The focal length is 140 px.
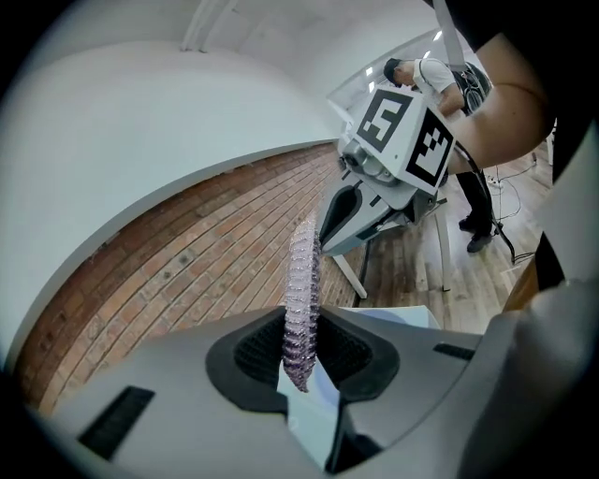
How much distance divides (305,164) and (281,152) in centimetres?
36.6

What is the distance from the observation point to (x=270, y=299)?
25.43 inches

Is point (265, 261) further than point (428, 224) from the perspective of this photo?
No

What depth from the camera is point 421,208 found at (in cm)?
12.2

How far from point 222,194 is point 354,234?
66.8 centimetres

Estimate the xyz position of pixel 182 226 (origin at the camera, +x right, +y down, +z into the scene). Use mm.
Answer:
(-459, -44, 466)

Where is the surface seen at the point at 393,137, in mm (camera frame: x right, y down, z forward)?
(75, -81, 87)

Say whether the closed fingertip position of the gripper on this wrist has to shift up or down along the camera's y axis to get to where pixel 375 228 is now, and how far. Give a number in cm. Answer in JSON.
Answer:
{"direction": "up", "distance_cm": 6.4}

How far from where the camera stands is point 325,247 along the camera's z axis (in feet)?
0.584

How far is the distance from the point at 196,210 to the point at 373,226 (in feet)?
2.116

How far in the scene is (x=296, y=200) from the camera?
0.987 metres

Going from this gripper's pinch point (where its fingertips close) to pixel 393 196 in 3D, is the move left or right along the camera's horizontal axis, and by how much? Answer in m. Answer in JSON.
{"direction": "right", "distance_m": 0.081}

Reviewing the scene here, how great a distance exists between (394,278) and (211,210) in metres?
1.487

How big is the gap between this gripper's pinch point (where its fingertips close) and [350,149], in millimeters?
157

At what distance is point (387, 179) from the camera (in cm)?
11.6

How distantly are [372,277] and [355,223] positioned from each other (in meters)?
1.418

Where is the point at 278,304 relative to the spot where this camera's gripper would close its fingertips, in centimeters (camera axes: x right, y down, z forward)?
(-11.4, 27.9, 55.5)

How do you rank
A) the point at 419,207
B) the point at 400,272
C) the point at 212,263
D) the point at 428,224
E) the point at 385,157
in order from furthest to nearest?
1. the point at 428,224
2. the point at 400,272
3. the point at 212,263
4. the point at 419,207
5. the point at 385,157

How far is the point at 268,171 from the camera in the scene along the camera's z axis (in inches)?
34.37

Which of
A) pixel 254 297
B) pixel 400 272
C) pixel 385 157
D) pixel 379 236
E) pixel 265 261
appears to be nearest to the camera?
pixel 385 157

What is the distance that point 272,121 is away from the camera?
0.828m

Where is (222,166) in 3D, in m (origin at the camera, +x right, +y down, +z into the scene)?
(-0.340, -0.317, 0.540)

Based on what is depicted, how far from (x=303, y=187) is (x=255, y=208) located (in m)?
0.510

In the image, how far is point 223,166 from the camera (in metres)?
0.548

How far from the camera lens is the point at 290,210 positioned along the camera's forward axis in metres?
0.914

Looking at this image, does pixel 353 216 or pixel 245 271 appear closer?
pixel 353 216

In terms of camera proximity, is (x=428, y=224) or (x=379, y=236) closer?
(x=428, y=224)
